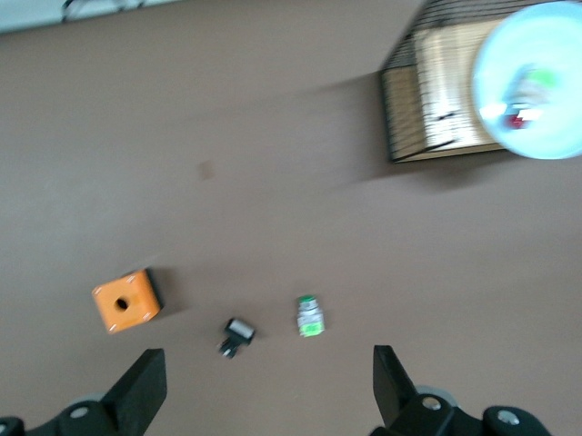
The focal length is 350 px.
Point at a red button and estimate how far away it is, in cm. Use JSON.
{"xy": [516, 121], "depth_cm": 43.1}
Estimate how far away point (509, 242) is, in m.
0.614
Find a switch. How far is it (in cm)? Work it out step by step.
Pixel: (240, 331)
Endpoints: (226, 357), (243, 323)
Size in the image = √((243 − 226)² + (357 − 323)²) = 38 px
Actual size ≈ 6.8 cm
Depth = focal length × actual size / size in the image = 350 × 6.8 / 38 = 62.6 cm
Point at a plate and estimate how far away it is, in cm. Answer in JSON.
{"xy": [556, 136], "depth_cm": 43.7}
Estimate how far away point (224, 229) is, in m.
0.607
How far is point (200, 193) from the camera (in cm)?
60.2
